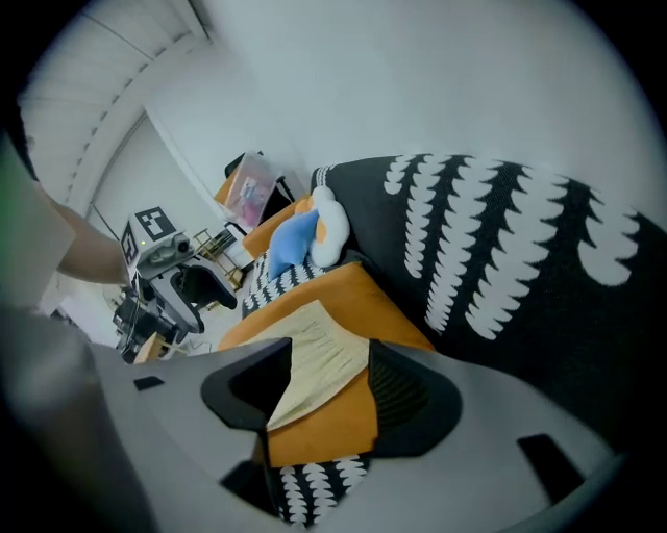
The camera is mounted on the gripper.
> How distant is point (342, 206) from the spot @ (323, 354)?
approximately 43.1 cm
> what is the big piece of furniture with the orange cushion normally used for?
it's normally used for sitting or lounging on.
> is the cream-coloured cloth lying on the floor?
no, it's lying on the orange seat cushion.
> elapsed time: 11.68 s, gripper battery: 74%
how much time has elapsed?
11.68 s
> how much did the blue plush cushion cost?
can't tell from the photo
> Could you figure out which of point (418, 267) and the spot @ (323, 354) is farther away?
point (418, 267)
